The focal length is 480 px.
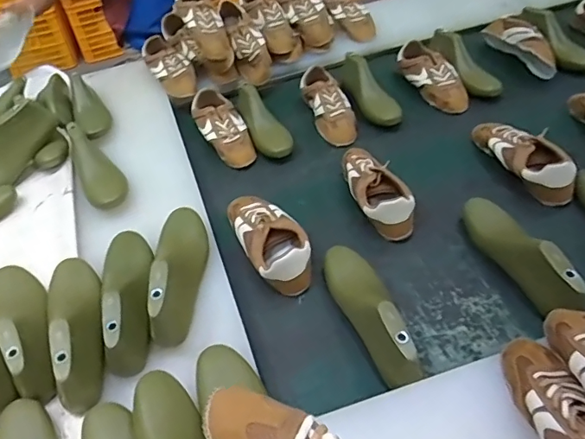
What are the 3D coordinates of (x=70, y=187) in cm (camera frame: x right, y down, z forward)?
(-44.6, -6.5, 93.3)

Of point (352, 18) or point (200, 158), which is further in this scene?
point (352, 18)

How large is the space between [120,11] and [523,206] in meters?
1.294

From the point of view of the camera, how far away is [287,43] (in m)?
1.219

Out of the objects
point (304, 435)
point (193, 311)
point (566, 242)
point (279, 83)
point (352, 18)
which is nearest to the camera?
point (304, 435)

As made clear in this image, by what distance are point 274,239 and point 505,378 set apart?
0.380 metres

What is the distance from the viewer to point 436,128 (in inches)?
41.99

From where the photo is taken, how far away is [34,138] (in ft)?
3.179

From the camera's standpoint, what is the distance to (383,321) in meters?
0.650

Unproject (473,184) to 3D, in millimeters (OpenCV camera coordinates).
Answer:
(356, -70, 984)

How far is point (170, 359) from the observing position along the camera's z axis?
662 mm

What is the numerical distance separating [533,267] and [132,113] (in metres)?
0.883

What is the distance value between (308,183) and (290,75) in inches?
13.48

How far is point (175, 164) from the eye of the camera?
3.191 feet

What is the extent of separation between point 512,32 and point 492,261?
2.375 ft

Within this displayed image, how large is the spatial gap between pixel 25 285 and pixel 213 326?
31.9cm

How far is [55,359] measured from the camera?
58.5cm

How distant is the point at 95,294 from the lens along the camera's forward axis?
709 millimetres

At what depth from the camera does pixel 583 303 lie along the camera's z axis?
68.1cm

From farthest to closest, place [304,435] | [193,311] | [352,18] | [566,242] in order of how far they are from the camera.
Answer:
1. [352,18]
2. [566,242]
3. [193,311]
4. [304,435]

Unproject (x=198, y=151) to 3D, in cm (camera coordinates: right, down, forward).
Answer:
(-21.4, -15.4, 107.3)

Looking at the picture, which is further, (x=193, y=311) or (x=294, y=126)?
(x=294, y=126)

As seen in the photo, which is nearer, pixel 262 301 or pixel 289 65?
pixel 262 301
